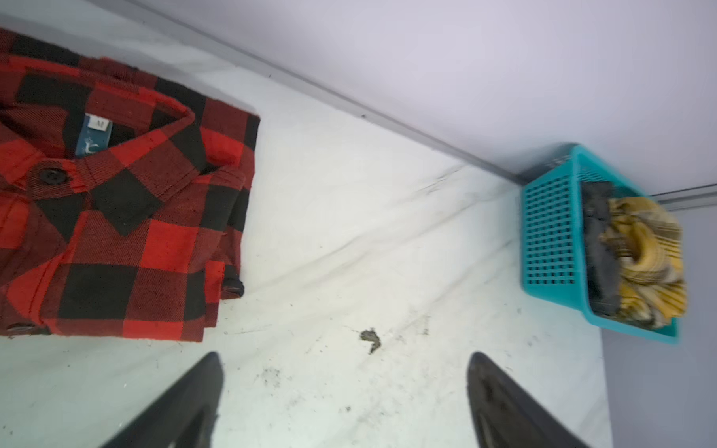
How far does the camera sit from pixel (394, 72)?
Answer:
33.1cm
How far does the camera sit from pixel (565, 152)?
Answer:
46.8cm
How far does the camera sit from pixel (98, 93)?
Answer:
19.3cm
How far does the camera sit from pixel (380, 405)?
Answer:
32.5cm
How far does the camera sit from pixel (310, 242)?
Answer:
31.2cm
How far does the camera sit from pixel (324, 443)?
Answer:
28.7cm
